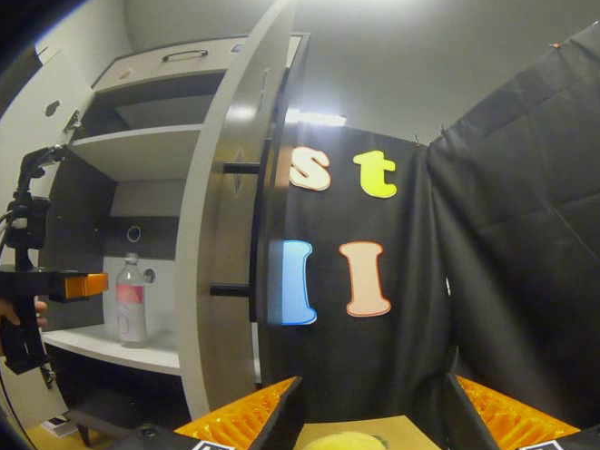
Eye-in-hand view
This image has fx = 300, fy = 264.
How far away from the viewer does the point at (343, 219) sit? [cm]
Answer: approx. 107.2 centimeters
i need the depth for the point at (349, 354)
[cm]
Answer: approx. 91.7 centimeters
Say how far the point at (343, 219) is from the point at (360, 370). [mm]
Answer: approx. 641 millimeters
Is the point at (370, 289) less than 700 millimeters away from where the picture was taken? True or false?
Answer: false
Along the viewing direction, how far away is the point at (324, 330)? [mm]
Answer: approx. 927 millimeters
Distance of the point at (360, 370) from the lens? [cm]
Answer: approx. 90.5 centimeters
